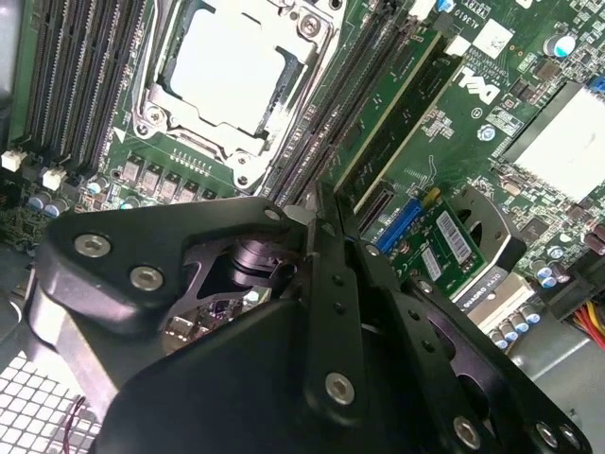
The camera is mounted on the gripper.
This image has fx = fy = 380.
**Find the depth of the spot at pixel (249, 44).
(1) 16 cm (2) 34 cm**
1

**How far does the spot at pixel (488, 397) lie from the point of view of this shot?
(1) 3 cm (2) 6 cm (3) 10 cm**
3

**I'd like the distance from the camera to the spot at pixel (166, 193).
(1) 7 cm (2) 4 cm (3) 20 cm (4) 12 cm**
3

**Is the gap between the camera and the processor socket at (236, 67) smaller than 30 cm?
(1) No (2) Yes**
2

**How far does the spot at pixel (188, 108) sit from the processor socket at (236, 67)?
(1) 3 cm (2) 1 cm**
1

